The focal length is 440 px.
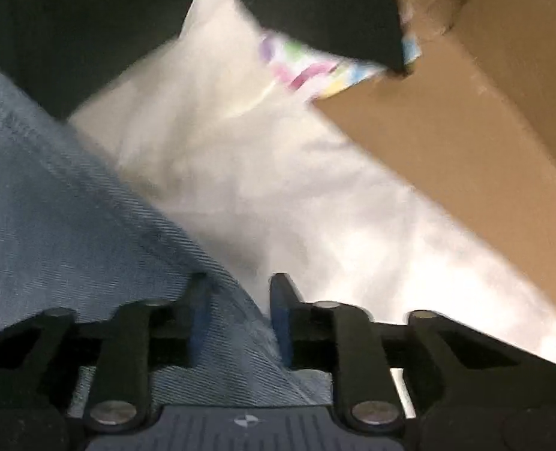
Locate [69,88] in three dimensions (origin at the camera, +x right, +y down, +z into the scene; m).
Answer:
(-0.084, -0.054, 0.159)

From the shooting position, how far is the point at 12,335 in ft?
0.242

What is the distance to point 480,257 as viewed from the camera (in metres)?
0.217

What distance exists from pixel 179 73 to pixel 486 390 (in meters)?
0.182

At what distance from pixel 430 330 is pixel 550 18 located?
0.803ft

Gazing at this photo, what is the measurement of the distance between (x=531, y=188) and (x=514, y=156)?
2.5cm

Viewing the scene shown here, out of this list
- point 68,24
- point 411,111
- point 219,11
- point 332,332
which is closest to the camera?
point 332,332

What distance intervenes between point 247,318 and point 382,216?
9.2 centimetres

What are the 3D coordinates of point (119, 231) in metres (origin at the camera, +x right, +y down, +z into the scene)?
(-0.055, 0.003, 0.148)

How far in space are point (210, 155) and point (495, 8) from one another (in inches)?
8.84

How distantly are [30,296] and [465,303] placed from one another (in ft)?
0.602

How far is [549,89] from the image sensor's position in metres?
0.243

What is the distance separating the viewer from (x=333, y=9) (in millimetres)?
257

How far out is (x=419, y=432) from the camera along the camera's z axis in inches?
2.24

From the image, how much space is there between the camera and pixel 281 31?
0.237 meters

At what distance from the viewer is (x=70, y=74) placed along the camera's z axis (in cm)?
15.9

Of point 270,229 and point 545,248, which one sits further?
point 545,248

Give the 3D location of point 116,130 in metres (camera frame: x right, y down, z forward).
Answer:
(-0.070, -0.040, 0.180)

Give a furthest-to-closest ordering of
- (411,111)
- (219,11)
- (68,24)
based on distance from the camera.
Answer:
(411,111) → (219,11) → (68,24)

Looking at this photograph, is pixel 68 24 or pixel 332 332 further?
pixel 68 24

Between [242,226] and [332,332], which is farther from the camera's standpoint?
[242,226]

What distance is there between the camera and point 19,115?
5.74 inches

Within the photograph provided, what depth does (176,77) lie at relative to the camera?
194mm
